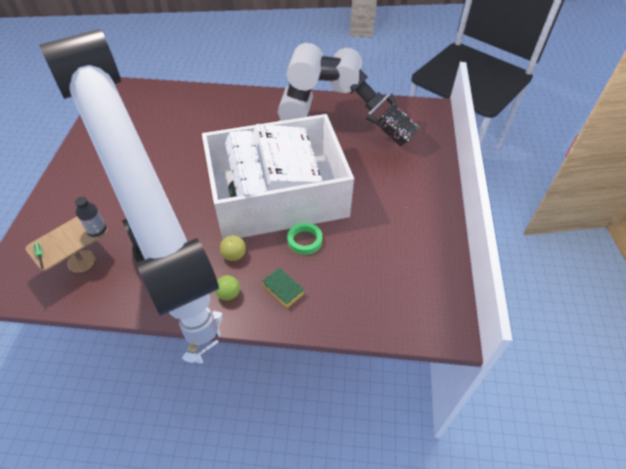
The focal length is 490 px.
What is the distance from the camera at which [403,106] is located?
6.176 ft

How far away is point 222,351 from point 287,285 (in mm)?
707

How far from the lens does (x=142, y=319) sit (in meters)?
1.306

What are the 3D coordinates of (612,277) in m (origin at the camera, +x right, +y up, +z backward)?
(1.313, -0.191, -2.137)

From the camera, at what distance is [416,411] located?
1771 mm

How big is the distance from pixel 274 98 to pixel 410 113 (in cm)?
52.8

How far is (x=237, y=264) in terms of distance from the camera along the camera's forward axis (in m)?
1.420

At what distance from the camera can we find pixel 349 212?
1.517 metres

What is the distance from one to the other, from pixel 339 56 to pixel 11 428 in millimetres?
1726

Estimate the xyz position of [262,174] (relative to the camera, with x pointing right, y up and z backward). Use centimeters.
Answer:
(-14.9, 17.8, -144.0)

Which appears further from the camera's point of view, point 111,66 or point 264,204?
point 264,204

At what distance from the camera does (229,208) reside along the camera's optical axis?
136.7 cm

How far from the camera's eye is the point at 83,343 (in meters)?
1.926

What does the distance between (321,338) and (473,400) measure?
846 millimetres

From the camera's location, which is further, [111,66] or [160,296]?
[111,66]

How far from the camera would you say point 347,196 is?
145.6 cm
